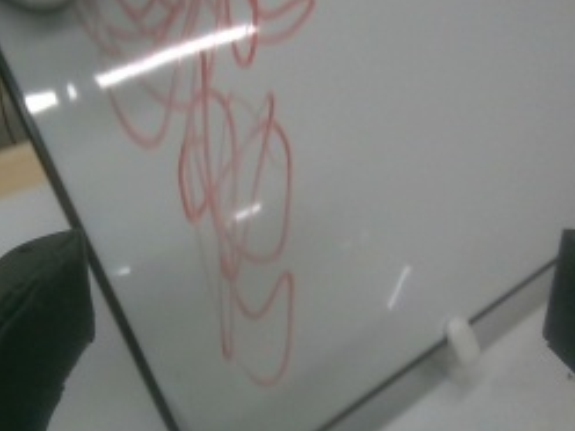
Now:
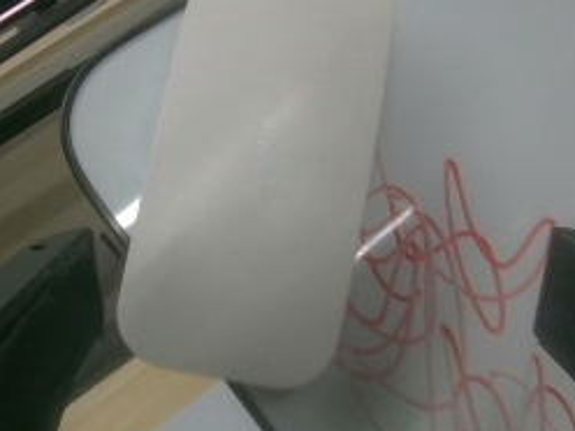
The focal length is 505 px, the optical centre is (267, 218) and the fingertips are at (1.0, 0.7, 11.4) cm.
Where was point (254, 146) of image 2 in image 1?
out of view
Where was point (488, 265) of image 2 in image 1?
[250, 10]
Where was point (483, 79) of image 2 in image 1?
out of view
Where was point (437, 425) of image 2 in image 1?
[170, 119]
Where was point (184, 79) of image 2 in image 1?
out of view
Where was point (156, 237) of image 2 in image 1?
out of view
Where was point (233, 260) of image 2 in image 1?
out of view
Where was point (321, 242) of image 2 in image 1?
out of view
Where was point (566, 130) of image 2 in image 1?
out of view
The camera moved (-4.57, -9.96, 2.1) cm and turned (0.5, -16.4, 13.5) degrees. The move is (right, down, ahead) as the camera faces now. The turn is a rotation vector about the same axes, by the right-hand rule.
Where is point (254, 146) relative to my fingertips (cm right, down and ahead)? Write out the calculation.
Same point in image 1: out of view, so can't triangulate
Estimated depth ≈ 16.2 cm
Right of the camera = (x − centre x) × depth / focal length = (254 − 267) × 16.2 / 505 = -0.4 cm
Down from the camera = (y − centre y) × depth / focal length = (146 − 218) × 16.2 / 505 = -2.3 cm
Offset = (right, down, depth) − fingertips = (-0.4, -2.3, 16.2) − (1.0, 0.7, 11.4) = (-1.4, -3.0, 4.8) cm
Between the fingers? no
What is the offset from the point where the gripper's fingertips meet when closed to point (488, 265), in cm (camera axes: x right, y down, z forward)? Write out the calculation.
Same point in image 1: (250, 10)
Lens distortion: small
Corrected for the turn = (250, 10) rotated by (-0.5, 16.4, -13.5) degrees = (346, 4)
Disparity in y = 4 − 265 = -261 px
Pixels from centre = 4 − 218 = -214 px
Depth = (focal length × move down − pixels from centre × move ahead) / disparity = (505 × (-9.96) − (-214) × 2.1) / (-261) = (-5029.8 − (-449.4)) / (-261) = -4580.4 / (-261) = 17.5 cm
Right of the camera = (x − centre x) × depth / focal length = (488 − 267) × 17.5 / 505 = 7.7 cm
Down from the camera = (y − centre y) × depth / focal length = (265 − 218) × 17.5 / 505 = 1.6 cm
Offset = (right, down, depth) − fingertips = (7.7, 1.6, 17.5) − (1.0, 0.7, 11.4) = (6.7, 0.9, 6.1) cm
Between the fingers? no
